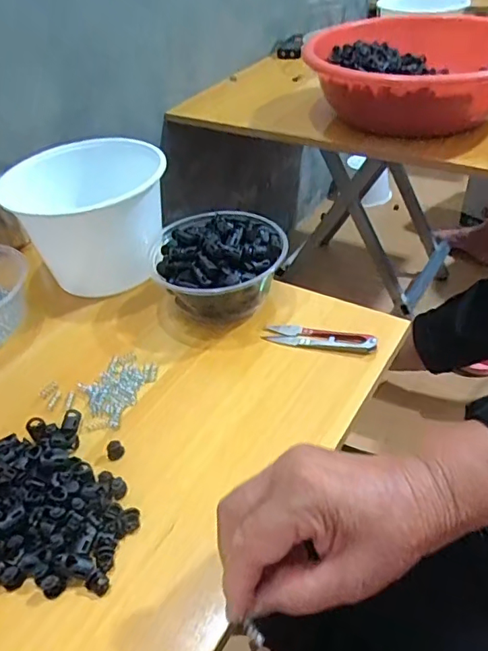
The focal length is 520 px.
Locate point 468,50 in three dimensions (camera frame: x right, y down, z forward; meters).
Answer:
(0.430, -0.527, 1.002)

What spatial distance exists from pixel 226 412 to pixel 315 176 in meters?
1.286

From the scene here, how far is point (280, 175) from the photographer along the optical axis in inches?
54.97

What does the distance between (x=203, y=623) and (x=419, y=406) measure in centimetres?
84.8

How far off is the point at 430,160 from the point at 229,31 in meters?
0.571

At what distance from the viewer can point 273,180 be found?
53.69 inches

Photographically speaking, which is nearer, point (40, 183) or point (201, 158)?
point (40, 183)

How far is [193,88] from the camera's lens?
0.977 metres

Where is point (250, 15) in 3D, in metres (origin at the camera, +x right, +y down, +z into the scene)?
(0.013, -0.638, 1.075)

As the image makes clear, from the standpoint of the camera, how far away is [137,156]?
0.551 metres

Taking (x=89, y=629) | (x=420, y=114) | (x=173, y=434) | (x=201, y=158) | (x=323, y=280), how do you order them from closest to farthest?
(x=89, y=629) → (x=173, y=434) → (x=420, y=114) → (x=201, y=158) → (x=323, y=280)

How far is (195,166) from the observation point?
1.228 metres

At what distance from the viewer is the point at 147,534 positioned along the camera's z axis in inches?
13.80

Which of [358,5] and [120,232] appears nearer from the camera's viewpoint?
[120,232]

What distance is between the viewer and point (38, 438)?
41.0cm

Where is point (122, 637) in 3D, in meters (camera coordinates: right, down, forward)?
(-0.071, 0.182, 0.304)

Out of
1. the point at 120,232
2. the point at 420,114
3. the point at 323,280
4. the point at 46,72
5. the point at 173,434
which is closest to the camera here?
the point at 173,434

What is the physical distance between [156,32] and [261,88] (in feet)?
0.860

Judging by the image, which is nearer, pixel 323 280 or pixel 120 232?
pixel 120 232

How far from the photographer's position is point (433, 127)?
0.793 m

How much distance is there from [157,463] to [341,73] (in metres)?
0.591

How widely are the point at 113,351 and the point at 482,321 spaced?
0.622m

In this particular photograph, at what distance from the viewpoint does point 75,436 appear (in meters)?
0.415
